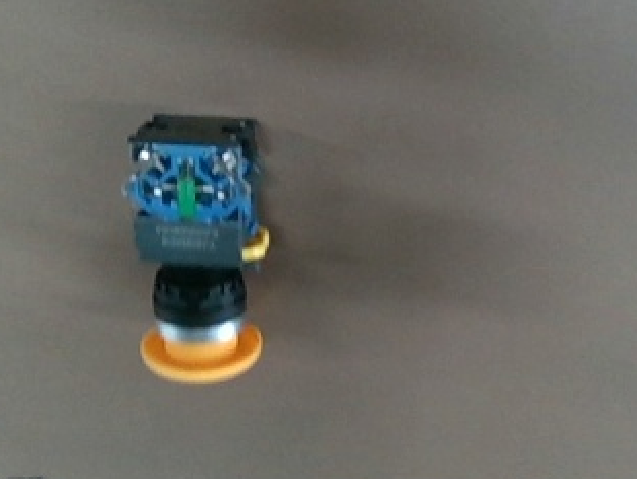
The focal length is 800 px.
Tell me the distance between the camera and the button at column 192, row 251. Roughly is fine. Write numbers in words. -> twenty-four centimetres
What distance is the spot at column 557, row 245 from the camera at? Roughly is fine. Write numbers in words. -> twenty-six centimetres
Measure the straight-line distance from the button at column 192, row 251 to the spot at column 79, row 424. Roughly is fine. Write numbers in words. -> eleven centimetres
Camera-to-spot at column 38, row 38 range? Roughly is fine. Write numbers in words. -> twenty-four centimetres
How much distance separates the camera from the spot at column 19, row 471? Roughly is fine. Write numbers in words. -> thirty-two centimetres
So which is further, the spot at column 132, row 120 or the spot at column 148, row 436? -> the spot at column 148, row 436
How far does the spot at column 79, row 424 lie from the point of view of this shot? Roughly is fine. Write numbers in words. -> thirty-one centimetres
